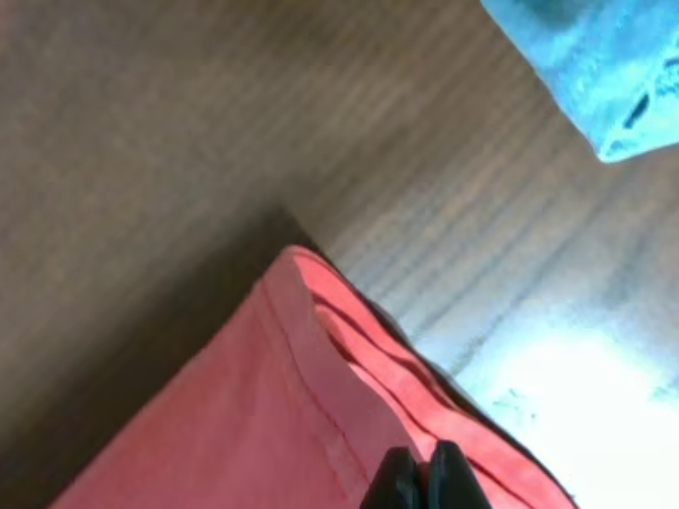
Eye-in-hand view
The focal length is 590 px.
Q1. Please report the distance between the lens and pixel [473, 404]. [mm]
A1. The camera is 193 mm from pixel [473, 404].

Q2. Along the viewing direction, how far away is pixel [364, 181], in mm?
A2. It's about 180 mm away.

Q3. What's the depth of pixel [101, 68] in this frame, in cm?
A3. Roughly 18.3 cm.

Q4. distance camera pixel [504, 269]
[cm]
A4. Roughly 18.0 cm.

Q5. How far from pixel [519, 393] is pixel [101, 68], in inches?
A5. About 6.4 in, straight-line.

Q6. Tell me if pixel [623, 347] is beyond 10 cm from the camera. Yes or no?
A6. yes

